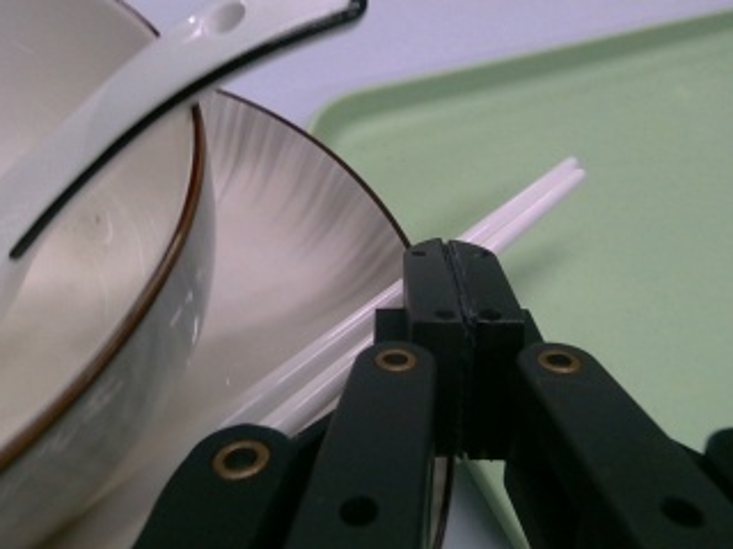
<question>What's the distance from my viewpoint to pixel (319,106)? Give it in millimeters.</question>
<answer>190 mm or so.</answer>
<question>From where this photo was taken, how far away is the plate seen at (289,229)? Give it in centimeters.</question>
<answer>Estimated at 14.6 cm.</answer>
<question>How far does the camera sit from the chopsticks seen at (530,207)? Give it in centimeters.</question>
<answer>Roughly 17.6 cm from the viewpoint.</answer>
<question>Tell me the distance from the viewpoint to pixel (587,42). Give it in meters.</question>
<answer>I'd estimate 0.217 m.</answer>
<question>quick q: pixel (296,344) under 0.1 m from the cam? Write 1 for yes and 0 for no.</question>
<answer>0</answer>
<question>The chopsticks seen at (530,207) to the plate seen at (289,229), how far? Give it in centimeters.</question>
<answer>Straight line: 8.7 cm.</answer>
